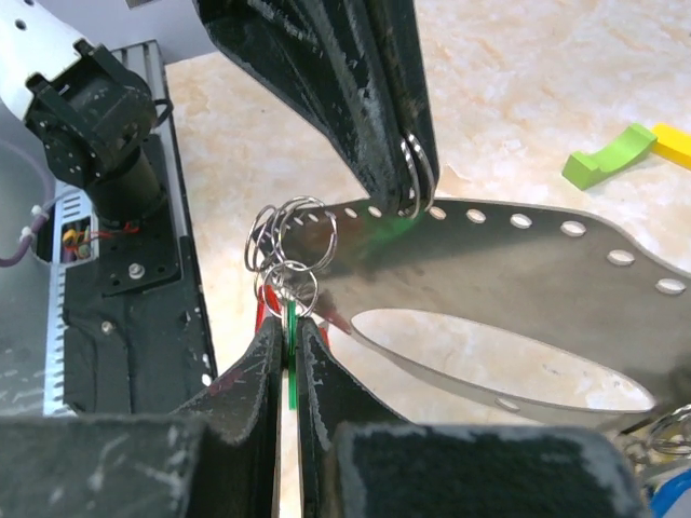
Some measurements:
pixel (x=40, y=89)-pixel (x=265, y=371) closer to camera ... pixel (x=265, y=371)
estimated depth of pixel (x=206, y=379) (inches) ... 13.4
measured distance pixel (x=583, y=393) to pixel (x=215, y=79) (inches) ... 19.9
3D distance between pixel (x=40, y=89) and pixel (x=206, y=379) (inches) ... 9.3
